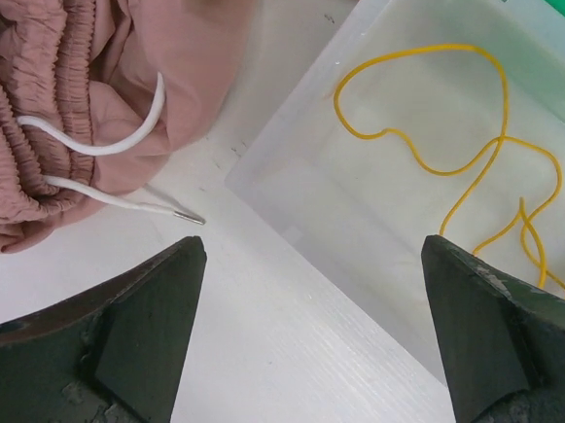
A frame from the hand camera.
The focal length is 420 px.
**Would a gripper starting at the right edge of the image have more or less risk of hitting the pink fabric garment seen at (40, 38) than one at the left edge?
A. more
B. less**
B

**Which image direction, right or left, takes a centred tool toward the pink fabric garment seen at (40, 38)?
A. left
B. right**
A

